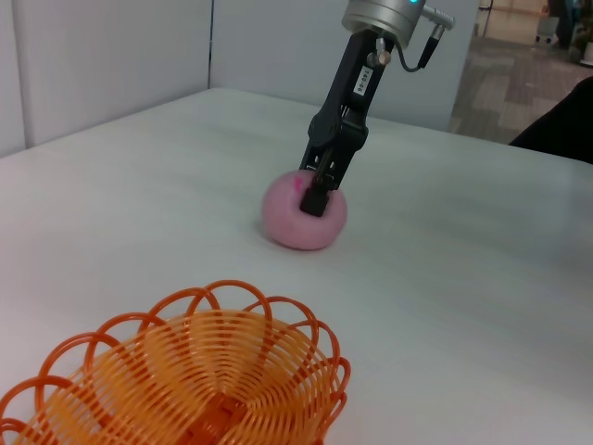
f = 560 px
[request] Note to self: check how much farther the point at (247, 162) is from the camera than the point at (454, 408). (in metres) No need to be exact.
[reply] approximately 0.29 m
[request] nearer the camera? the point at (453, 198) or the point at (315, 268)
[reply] the point at (315, 268)
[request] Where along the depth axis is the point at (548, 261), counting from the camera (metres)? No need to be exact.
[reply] approximately 0.45 m
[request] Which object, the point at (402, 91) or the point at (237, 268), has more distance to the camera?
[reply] the point at (402, 91)
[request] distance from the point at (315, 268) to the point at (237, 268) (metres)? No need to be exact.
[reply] approximately 0.06 m
